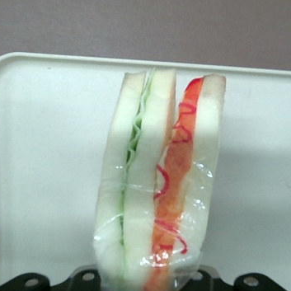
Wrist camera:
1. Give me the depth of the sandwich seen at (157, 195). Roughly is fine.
Roughly 0.13 m from the viewpoint.
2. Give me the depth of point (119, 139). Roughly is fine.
Roughly 0.14 m from the viewpoint.
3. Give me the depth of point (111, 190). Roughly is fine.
Roughly 0.14 m from the viewpoint.
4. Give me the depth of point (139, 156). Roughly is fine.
Roughly 0.14 m from the viewpoint.
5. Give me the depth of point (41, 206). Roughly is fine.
Roughly 0.30 m from the viewpoint.
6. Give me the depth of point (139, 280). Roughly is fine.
Roughly 0.12 m from the viewpoint.
